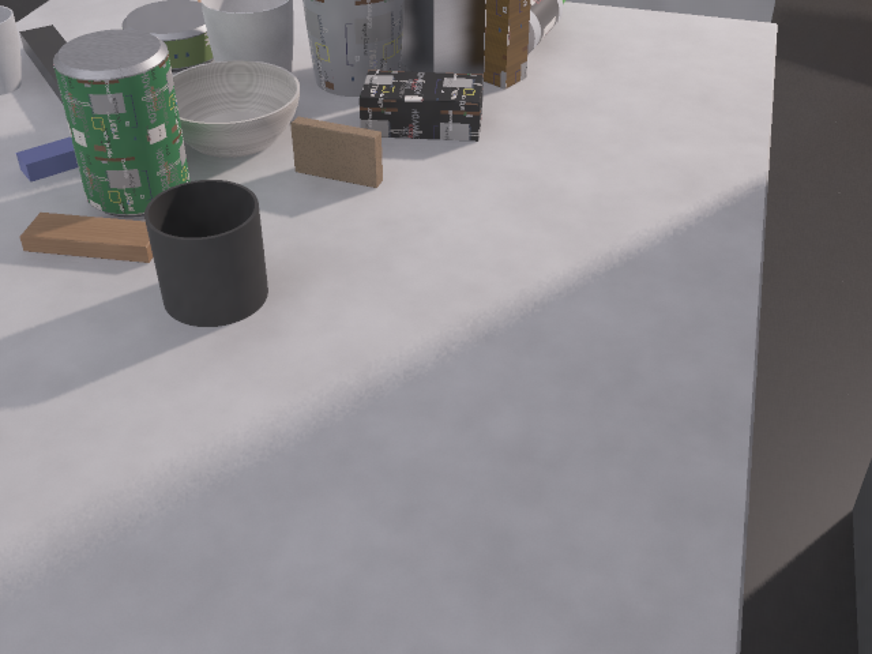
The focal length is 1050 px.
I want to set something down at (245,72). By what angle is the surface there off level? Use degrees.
74 deg
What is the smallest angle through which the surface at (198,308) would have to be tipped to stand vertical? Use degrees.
1 deg
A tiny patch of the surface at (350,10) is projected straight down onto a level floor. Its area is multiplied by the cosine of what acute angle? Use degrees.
87 deg
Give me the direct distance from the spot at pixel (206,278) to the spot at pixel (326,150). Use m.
0.184 m
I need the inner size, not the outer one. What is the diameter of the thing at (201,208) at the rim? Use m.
0.063 m
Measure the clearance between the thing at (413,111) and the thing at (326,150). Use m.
0.056 m
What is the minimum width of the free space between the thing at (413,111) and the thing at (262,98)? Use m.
0.046 m
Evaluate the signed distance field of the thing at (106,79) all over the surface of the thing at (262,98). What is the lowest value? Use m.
0.011 m
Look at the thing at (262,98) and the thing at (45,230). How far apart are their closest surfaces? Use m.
0.096 m
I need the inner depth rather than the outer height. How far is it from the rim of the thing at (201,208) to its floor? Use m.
0.061 m
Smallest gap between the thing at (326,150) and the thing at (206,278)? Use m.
0.121 m
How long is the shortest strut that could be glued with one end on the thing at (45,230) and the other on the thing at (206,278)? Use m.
0.027 m
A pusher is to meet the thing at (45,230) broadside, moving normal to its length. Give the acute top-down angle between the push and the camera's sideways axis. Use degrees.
81 deg
